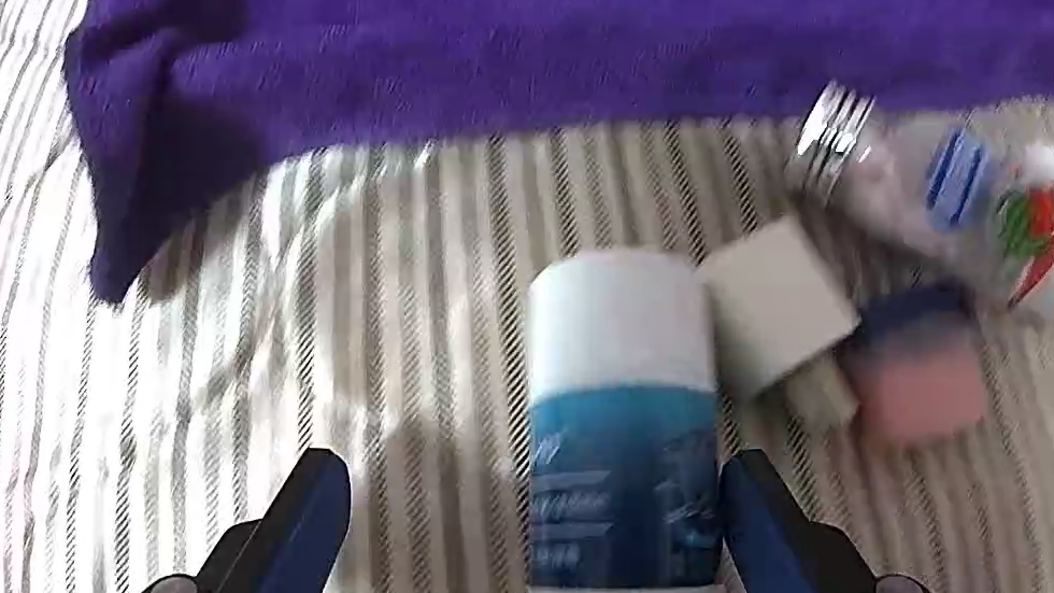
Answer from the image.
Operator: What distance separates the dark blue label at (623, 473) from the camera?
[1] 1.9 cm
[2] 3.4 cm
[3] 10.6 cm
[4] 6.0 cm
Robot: 3
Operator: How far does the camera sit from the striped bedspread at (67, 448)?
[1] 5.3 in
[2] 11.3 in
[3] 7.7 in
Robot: 1
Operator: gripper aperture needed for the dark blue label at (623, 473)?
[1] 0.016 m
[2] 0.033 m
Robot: 2
